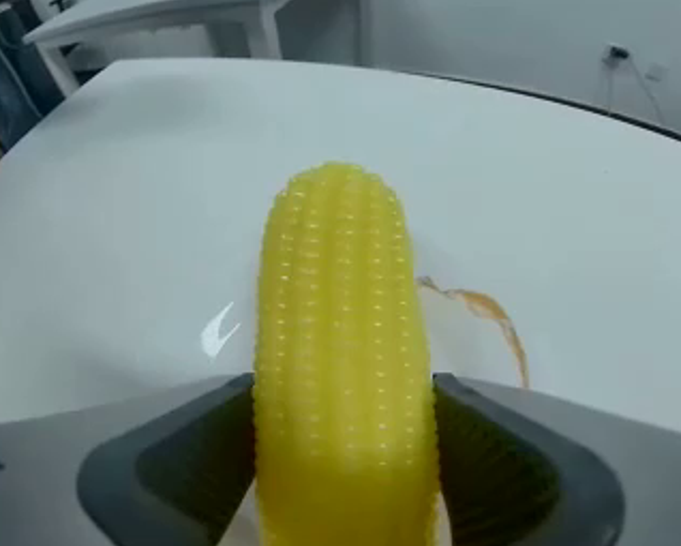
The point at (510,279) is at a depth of 16.1 cm.
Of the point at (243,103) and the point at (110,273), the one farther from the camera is the point at (243,103).
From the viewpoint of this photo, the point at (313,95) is 24.4 cm away.
